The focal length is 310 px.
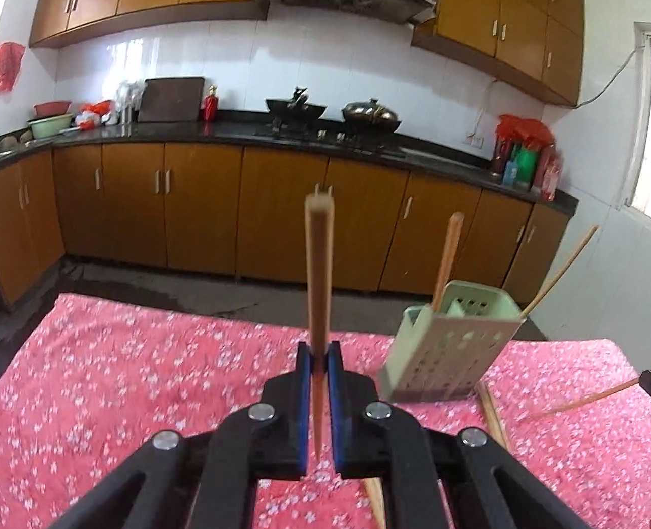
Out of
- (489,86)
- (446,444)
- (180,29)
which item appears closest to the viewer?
(446,444)

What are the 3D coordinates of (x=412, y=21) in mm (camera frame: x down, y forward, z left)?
(-1448, 1369, -527)

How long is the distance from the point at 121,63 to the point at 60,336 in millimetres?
2084

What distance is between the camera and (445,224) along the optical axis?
1.495 meters

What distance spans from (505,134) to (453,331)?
198.3 centimetres

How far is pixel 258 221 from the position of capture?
4.699 feet

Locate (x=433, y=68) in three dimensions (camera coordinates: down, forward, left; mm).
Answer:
(-1244, 1593, -688)

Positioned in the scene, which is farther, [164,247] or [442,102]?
[442,102]

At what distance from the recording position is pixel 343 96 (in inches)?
65.89

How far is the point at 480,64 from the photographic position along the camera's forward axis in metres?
1.453

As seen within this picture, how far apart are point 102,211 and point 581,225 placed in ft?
9.043

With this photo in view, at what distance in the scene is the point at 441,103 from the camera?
1.704 m

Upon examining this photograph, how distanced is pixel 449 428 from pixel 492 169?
6.560 feet

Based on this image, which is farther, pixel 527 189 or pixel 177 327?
pixel 527 189

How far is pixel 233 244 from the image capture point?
1.480 metres

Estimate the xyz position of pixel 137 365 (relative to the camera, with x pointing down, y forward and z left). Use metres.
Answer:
(0.120, 0.310, 0.227)

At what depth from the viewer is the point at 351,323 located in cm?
147.6

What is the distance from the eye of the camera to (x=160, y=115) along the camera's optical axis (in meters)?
1.547

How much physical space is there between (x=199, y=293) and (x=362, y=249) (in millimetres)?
851

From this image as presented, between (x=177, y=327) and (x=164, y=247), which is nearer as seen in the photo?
(x=177, y=327)

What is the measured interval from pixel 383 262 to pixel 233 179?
0.848m

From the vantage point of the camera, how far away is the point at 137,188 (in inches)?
50.69

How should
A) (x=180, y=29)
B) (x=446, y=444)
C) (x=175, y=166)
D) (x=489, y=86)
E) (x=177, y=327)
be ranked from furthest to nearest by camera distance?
(x=489, y=86) → (x=180, y=29) → (x=175, y=166) → (x=177, y=327) → (x=446, y=444)
